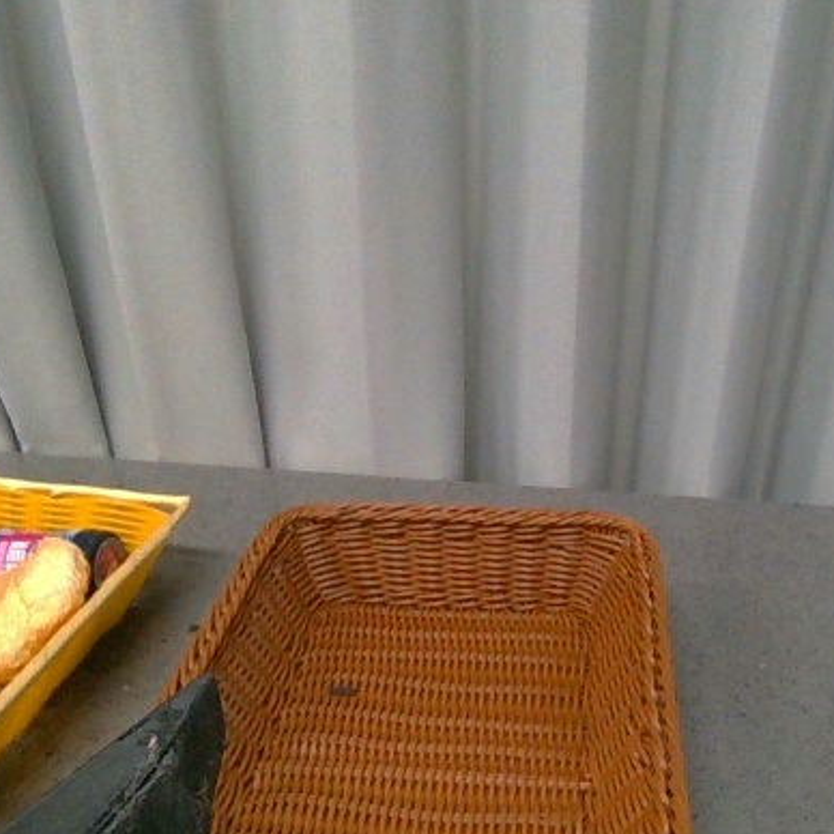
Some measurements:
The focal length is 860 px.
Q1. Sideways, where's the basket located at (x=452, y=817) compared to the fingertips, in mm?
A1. left by 26

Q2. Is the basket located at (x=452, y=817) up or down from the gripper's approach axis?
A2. down

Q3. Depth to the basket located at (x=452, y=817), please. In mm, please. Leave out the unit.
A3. 409

